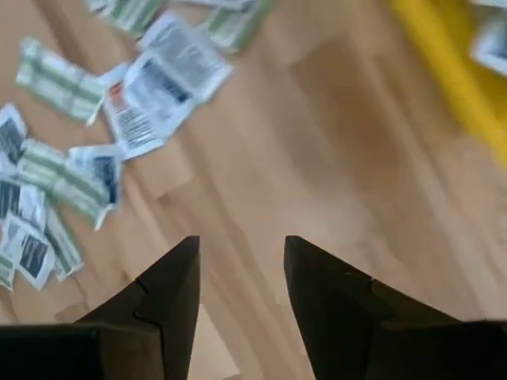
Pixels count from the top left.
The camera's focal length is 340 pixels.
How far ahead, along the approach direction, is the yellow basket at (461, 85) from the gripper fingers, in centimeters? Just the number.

6.9

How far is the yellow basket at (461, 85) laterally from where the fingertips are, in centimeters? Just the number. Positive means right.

+10.4

